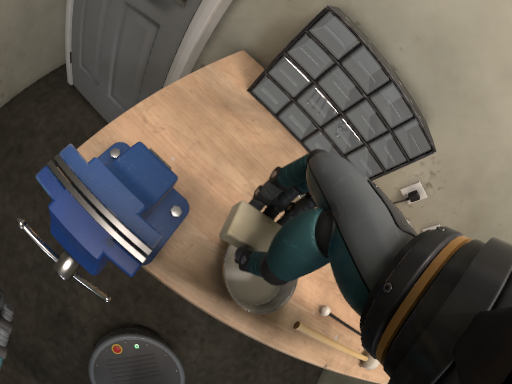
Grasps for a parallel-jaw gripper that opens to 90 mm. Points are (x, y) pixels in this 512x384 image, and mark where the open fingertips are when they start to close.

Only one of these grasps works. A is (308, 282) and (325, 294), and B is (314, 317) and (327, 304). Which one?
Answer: B

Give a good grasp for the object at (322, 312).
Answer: [[320, 319], [322, 301]]

